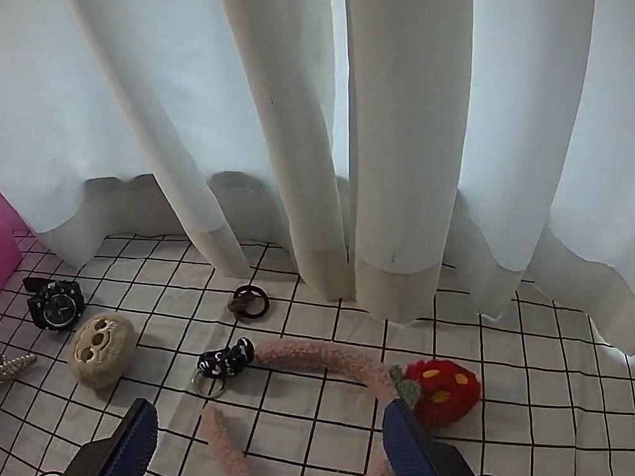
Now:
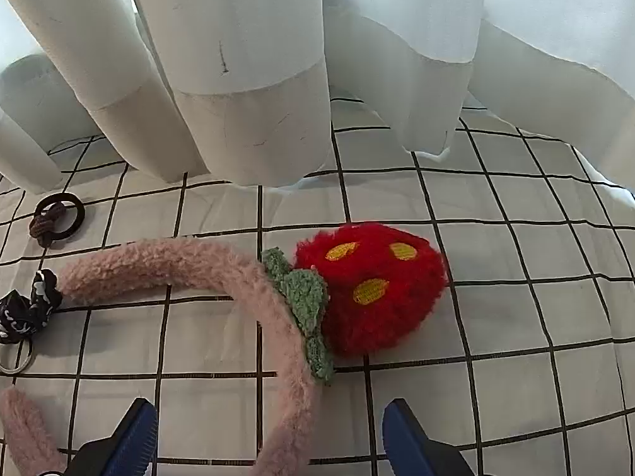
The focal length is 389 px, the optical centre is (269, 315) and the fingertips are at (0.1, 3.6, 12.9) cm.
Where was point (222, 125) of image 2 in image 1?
[379, 285]
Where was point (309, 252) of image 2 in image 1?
[414, 370]
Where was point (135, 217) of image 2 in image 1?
[306, 319]
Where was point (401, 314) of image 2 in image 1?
[453, 412]
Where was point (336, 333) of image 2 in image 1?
[420, 415]
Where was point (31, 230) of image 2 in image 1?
[230, 306]
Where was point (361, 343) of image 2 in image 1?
[431, 422]
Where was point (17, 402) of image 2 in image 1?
[219, 416]
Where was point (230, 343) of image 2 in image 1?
[359, 410]
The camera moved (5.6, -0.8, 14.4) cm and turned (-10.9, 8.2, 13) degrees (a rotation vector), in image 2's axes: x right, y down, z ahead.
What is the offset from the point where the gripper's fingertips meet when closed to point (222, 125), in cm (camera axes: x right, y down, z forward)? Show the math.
Match in image 1: (379, 285)
Lens distortion: too large to triangulate
Depth by eye ≈ 17.1 cm
Right of the camera ≈ -2.3 cm
Down from the camera ≈ -9.2 cm
Offset = (right, down, depth) − fingertips = (-2.3, -9.2, 17.1) − (0.1, 3.6, 12.9) = (-2.4, -12.8, 4.2) cm
If I closed now, would that point be between the fingertips? no
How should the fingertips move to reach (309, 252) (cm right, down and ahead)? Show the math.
Match in image 1: (414, 370)
Lens distortion: too large to triangulate
Depth by eye ≈ 15.8 cm
Right of the camera = (x − centre x) × depth / focal length = (309 − 269) × 15.8 / 389 = 1.6 cm
Down from the camera = (y − centre y) × depth / focal length = (252 − 315) × 15.8 / 389 = -2.6 cm
Offset = (right, down, depth) − fingertips = (1.6, -2.6, 15.8) − (0.1, 3.6, 12.9) = (1.5, -6.2, 2.9) cm
If I closed now, would that point be between the fingertips? no
